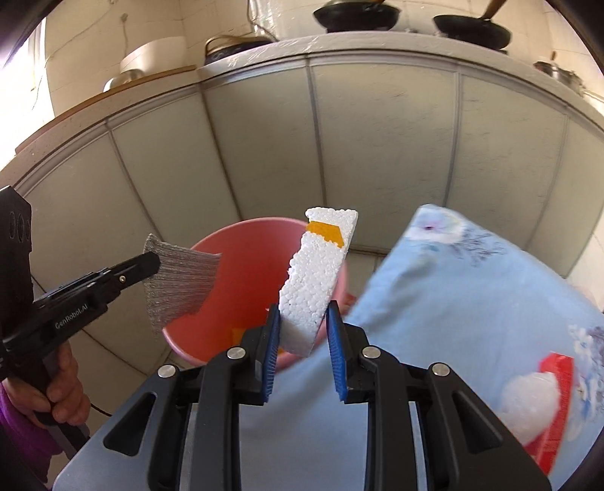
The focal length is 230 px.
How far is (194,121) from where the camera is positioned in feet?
2.031

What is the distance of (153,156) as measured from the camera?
0.511 m

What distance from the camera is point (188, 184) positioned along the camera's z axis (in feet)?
2.181

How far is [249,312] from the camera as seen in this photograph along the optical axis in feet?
1.316

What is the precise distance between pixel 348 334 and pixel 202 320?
276 millimetres

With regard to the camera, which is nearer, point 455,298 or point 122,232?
point 455,298

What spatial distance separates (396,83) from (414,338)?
0.575m

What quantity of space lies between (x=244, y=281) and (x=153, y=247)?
0.215m

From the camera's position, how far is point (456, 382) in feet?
0.181

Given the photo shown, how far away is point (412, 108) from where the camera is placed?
47.0cm

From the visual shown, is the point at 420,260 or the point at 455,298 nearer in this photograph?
the point at 455,298

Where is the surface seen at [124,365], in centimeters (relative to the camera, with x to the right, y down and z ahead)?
(-52.5, 34.2, 47.1)

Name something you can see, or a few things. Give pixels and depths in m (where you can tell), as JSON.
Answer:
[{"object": "white crumpled ball", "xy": [532, 404]}, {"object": "blue flowered cloth", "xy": [472, 302], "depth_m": 0.191}, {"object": "white foam block", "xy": [317, 280], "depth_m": 0.123}, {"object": "red box", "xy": [564, 389]}, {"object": "bucket", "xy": [242, 264], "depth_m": 0.359}]

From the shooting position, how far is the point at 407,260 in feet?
0.781

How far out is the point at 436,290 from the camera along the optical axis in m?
0.212

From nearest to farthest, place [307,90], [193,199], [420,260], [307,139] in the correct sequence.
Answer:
1. [420,260]
2. [307,90]
3. [307,139]
4. [193,199]

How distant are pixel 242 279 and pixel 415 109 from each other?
57.3 cm

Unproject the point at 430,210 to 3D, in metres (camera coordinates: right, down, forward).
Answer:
(0.182, -0.054, 0.293)
